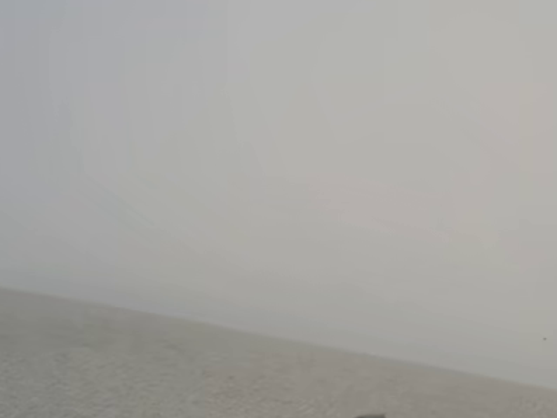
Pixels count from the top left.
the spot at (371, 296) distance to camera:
73.1 cm.
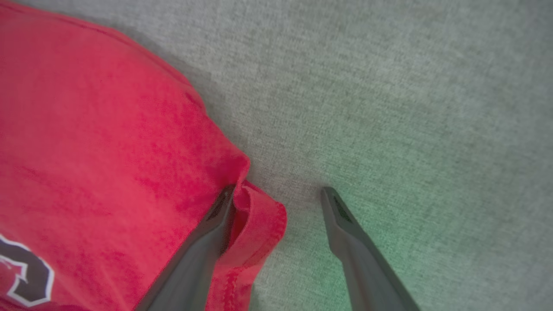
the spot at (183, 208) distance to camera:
10.1 cm.
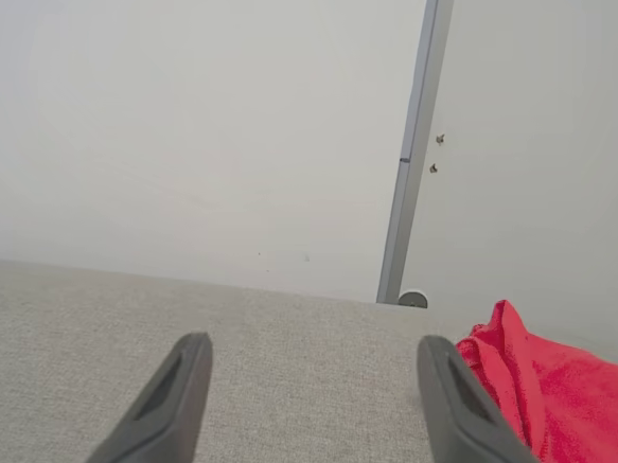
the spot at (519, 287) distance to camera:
76.0 cm.
